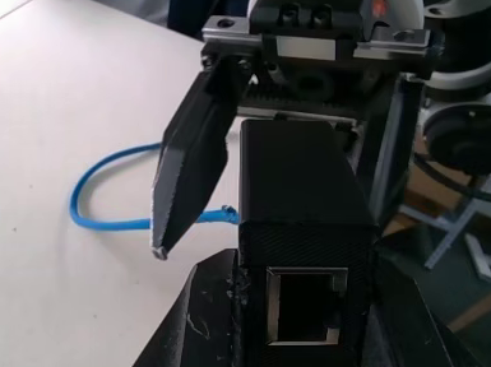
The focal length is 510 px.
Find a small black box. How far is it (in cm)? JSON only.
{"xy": [295, 338], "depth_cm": 7.9}
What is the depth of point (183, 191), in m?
0.130
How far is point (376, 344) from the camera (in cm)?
7.3
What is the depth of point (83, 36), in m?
0.571
